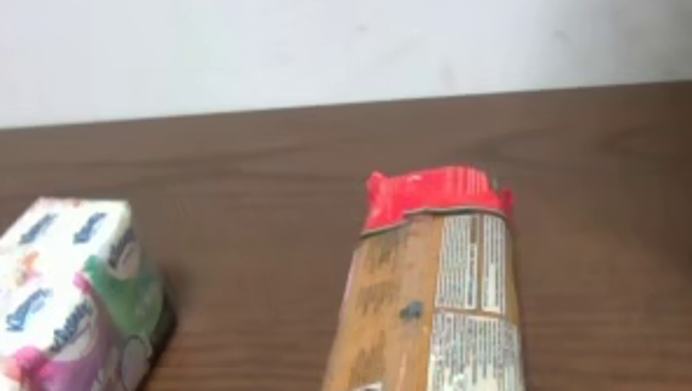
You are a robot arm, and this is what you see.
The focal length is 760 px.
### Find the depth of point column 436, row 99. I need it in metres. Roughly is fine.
Around 0.63 m.

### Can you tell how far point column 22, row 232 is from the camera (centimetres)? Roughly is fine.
Point column 22, row 232 sits about 38 cm away.

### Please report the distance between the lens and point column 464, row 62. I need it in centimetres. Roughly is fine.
Depth: 61 cm.

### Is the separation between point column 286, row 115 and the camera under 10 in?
Nope.

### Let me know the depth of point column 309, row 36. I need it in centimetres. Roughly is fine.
Looks like 63 cm.

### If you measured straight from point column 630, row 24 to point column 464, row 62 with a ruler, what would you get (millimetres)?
Close to 133 mm.

